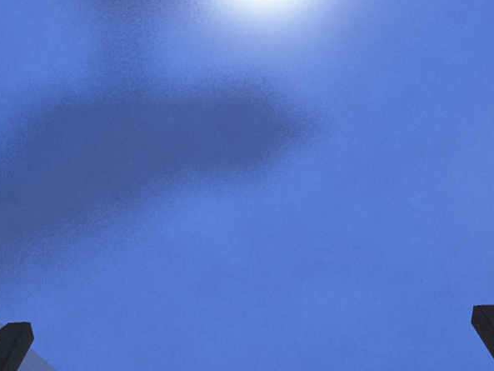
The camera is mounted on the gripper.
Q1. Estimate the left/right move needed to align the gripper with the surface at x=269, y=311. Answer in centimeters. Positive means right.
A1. 1.6

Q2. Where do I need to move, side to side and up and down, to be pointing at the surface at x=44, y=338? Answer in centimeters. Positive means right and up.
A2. (-13.2, -15.7)

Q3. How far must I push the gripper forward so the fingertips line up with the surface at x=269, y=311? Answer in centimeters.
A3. 18.7

